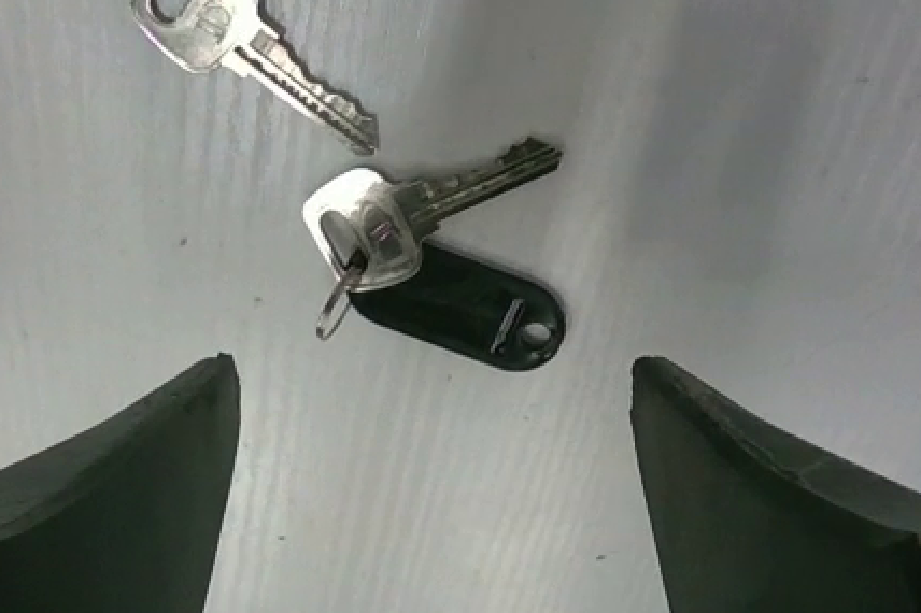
Were this image turned on its side counterclockwise, would the small silver metal key @ x=218, y=29 be shown below or above the oblong black plastic tag @ x=461, y=306?
Answer:
below
If the small silver metal key @ x=218, y=29 started tipping sideways toward the oblong black plastic tag @ x=461, y=306, which side of the small silver metal key @ x=218, y=29, right or left as the camera sees it, would need a brace?
Answer:
right
Cropping slivers off the image's lower edge, which object is lost sooner, the small silver metal key @ x=218, y=29 or the oblong black plastic tag @ x=461, y=306?
Answer:
the oblong black plastic tag
If the robot must leave behind whichever item appears nearer the bottom of the photo, which of the oblong black plastic tag @ x=461, y=306 or the small silver metal key @ x=218, y=29 does it take?
Answer:
the small silver metal key
